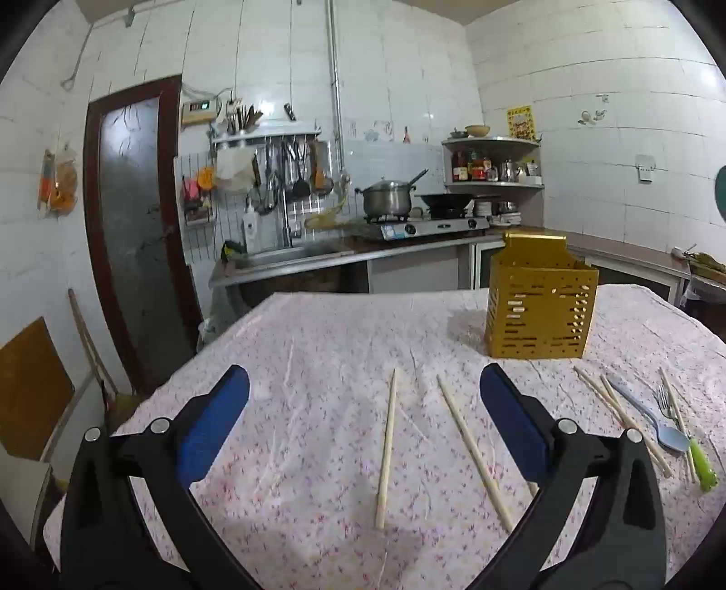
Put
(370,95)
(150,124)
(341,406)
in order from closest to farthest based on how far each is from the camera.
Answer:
(341,406), (150,124), (370,95)

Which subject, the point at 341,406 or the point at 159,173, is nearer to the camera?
the point at 341,406

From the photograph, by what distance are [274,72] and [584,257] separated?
1.972m

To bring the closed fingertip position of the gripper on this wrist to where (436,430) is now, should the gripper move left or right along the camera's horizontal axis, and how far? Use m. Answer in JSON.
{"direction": "right", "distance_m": 0.073}

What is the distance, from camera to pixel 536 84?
1.370 m

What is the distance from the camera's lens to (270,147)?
1.319 metres

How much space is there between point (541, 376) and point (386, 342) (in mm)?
234

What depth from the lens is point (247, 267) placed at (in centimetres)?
104.9

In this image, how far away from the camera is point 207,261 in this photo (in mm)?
1377

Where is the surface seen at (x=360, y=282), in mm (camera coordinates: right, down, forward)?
(-8, -30, 1215)

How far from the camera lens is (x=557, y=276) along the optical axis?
0.973ft

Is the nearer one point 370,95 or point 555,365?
point 555,365

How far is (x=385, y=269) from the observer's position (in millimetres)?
1219

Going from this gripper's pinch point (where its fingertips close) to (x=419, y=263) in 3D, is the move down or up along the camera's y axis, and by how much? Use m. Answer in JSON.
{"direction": "up", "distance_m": 0.163}

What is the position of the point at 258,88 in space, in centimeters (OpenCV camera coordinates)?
(-60.3, -116.6, 123.0)

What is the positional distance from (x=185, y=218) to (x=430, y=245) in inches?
46.50

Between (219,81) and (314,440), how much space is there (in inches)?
69.79

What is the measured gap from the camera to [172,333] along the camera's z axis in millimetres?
1390

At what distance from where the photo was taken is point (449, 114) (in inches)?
71.14

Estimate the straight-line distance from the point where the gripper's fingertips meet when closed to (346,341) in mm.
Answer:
313

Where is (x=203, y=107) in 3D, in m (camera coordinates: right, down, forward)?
(-0.861, -0.991, 1.098)

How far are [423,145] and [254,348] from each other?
73.11 inches

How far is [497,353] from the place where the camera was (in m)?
0.351

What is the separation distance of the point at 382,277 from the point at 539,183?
4.797ft

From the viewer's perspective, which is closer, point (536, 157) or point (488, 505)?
point (488, 505)

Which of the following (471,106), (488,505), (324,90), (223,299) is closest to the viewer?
(488,505)

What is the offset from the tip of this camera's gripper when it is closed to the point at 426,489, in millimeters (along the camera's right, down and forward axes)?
(52, 128, 51)
